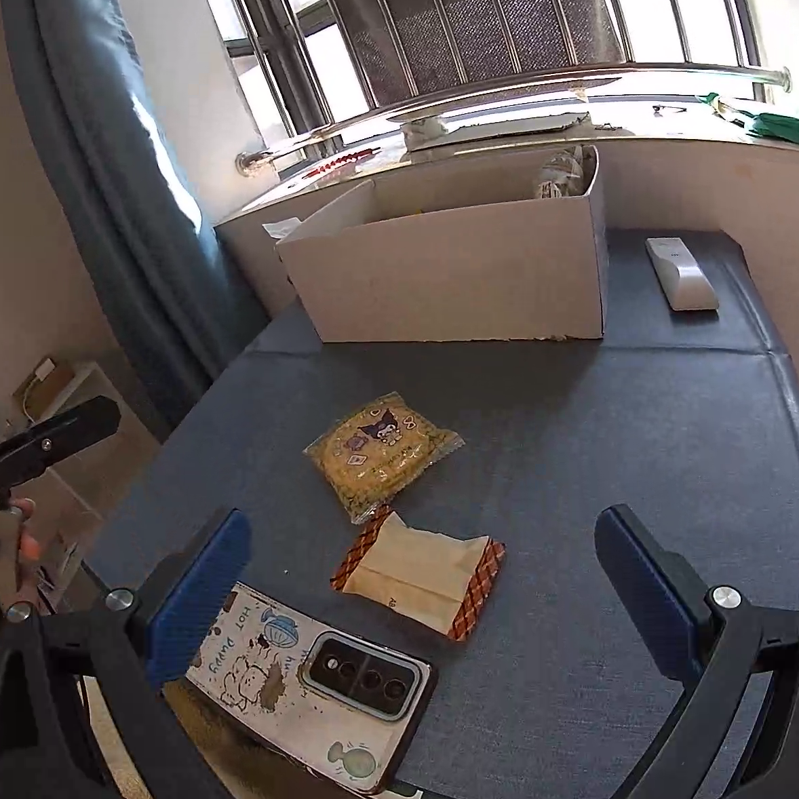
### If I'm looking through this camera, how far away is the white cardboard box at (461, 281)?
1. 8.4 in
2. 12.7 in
2

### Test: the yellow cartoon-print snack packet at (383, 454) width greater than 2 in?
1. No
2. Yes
2

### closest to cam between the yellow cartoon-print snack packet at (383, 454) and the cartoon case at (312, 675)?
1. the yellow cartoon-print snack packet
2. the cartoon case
2

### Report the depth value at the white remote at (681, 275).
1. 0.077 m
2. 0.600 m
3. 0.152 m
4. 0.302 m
4

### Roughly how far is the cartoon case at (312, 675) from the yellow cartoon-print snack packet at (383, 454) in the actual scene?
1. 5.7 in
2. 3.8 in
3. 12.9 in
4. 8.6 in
1

